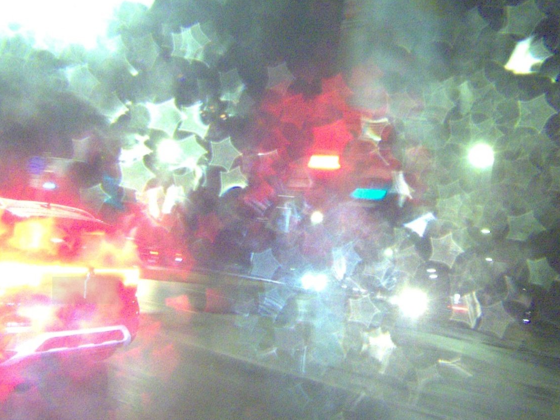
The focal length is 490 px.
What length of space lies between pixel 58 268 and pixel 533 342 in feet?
57.6

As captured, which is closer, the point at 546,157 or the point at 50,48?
the point at 50,48

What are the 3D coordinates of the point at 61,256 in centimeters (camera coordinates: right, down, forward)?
(-175, 36, 394)

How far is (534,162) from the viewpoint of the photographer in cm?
2660

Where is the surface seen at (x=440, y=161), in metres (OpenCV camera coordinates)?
(2.52, -0.73, 7.71)

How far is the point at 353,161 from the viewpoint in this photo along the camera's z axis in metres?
6.90

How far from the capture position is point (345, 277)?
674cm

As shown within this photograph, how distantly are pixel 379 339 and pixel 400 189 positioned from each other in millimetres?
4342

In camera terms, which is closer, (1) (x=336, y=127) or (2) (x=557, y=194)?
(1) (x=336, y=127)

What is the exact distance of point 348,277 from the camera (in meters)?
6.73

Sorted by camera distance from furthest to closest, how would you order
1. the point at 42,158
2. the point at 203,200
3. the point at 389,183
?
the point at 203,200 → the point at 42,158 → the point at 389,183

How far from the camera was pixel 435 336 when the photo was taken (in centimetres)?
1384

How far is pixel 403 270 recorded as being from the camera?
7.72 m

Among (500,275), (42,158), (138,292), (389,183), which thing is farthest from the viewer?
(500,275)

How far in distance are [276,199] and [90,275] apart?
791 centimetres

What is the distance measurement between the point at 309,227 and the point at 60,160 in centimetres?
977

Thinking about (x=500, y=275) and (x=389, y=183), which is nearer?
(x=389, y=183)

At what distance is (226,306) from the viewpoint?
12.5 metres

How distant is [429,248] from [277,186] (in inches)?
184

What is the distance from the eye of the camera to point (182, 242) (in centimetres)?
7598

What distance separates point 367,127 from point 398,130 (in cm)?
65

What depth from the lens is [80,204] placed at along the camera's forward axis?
4.69m

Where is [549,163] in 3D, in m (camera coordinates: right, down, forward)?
(15.19, -2.48, 27.62)
